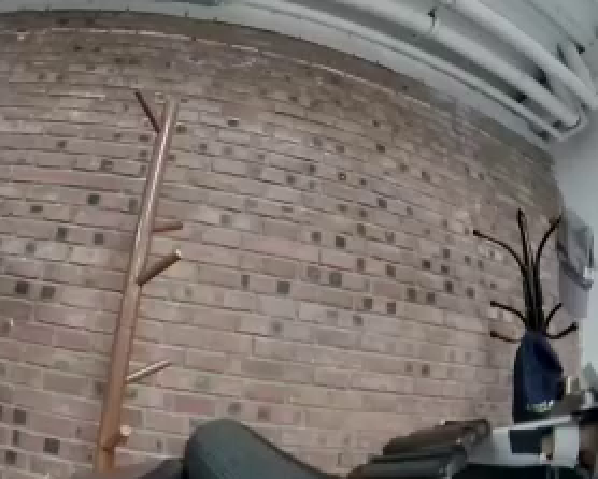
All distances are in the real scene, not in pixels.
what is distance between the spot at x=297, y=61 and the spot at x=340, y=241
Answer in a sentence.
The actual distance between the spot at x=297, y=61 and the spot at x=340, y=241 is close to 0.766 m.

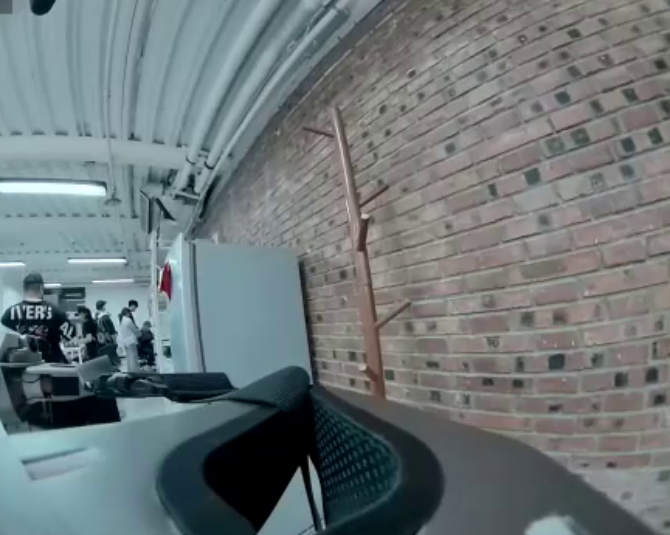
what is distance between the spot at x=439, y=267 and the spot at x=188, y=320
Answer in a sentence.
The actual distance between the spot at x=439, y=267 and the spot at x=188, y=320 is close to 0.847 m.

